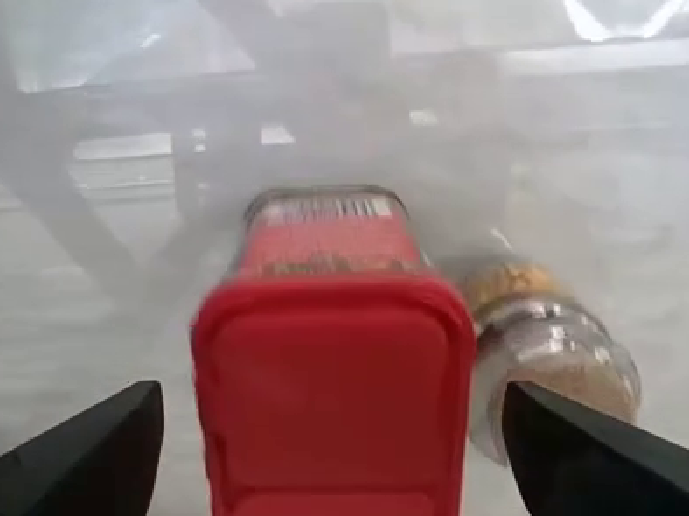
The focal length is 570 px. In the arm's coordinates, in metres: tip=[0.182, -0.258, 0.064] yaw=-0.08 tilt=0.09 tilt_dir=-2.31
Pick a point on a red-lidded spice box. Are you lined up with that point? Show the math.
Red-lidded spice box: at (333, 411)
Spot straight below the gripper: (339, 410)
Gap right in the image ~ -0.002 m
Gap up in the image ~ 0.009 m
Image right, in the arm's axes = (cos(yaw), sin(yaw)) = (cos(-0.08), sin(-0.08)) = (0.997, -0.080)
Image up, in the arm's axes = (-sin(yaw), cos(yaw)) = (0.080, 0.997)
Move = gap right * image right + gap up * image up = -0.002 * (0.997, -0.080) + 0.009 * (0.080, 0.997) = (-0.001, 0.009) m
Target = tip + move = (0.182, -0.258) + (-0.001, 0.009) = (0.181, -0.249) m
Distance to move = sqrt((-0.001)**2 + 0.009**2) = 0.009 m
Lined up (within 0.02 m)? 0.009 < 0.02, so yes
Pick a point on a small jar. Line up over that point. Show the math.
Small jar: at (546, 348)
Spot straight below the gripper: (339, 410)
Gap right in the image ~ 0.045 m
Gap up in the image ~ 0.005 m
Image right, in the arm's axes = (cos(yaw), sin(yaw)) = (cos(-0.08), sin(-0.08)) = (0.997, -0.080)
Image up, in the arm's axes = (-sin(yaw), cos(yaw)) = (0.080, 0.997)
Move = gap right * image right + gap up * image up = 0.045 * (0.997, -0.080) + 0.005 * (0.080, 0.997) = (0.045, 0.001) m
Target = tip + move = (0.182, -0.258) + (0.045, 0.001) = (0.227, -0.257) m
Distance to move = sqrt(0.045**2 + 0.001**2) = 0.045 m
Lined up to begin with (within 0.02 m)? 0.045 >= 0.02, so no
